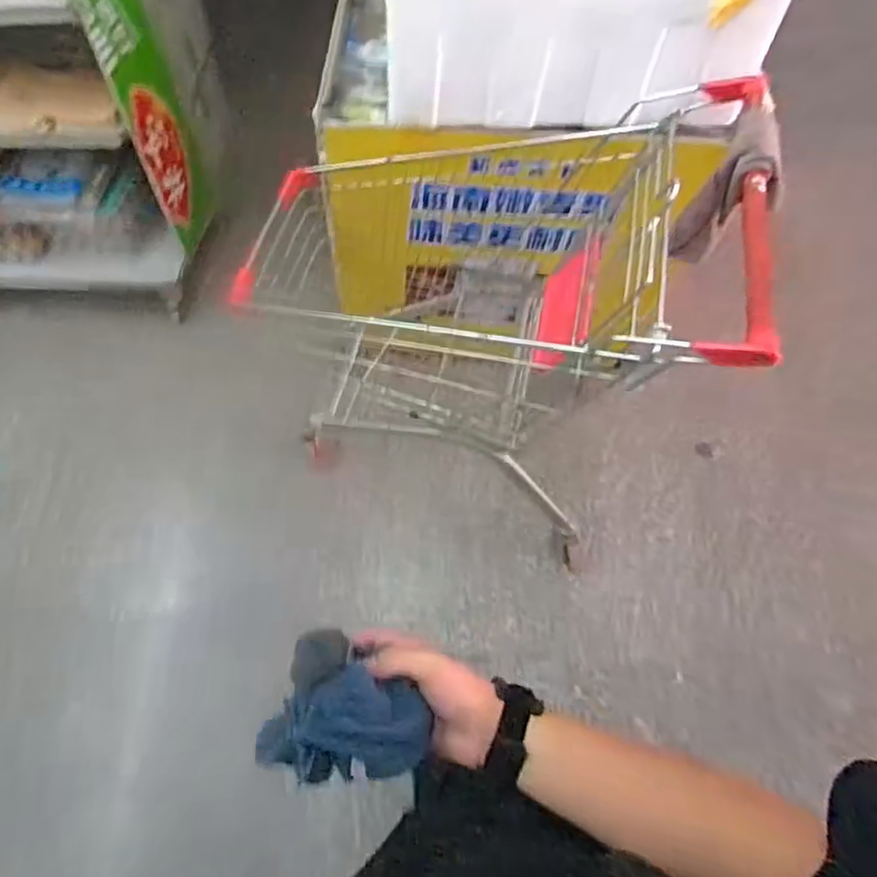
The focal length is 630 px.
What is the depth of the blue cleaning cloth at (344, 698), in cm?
47.1
